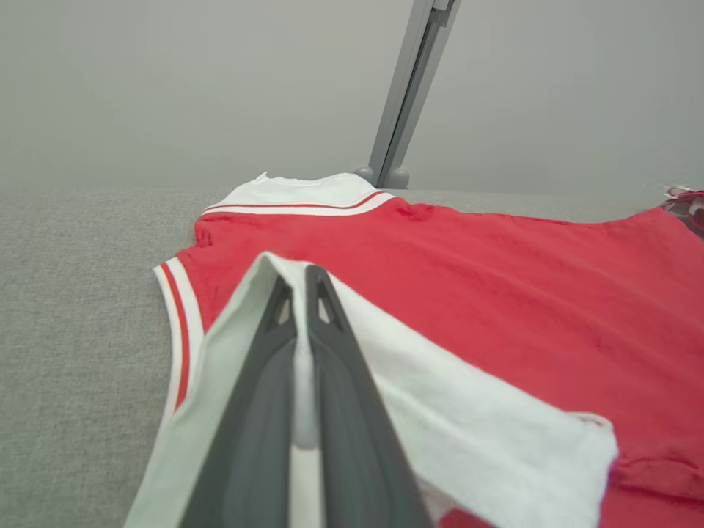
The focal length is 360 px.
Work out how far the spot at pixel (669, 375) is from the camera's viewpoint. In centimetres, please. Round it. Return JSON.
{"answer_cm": 22}
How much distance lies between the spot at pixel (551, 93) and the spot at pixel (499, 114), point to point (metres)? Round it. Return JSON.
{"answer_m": 0.09}
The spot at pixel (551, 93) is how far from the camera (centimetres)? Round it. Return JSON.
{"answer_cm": 64}
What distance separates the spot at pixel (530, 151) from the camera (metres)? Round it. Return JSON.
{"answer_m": 0.72}
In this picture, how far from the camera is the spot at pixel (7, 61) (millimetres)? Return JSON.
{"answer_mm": 396}
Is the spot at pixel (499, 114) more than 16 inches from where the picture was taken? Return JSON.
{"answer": true}
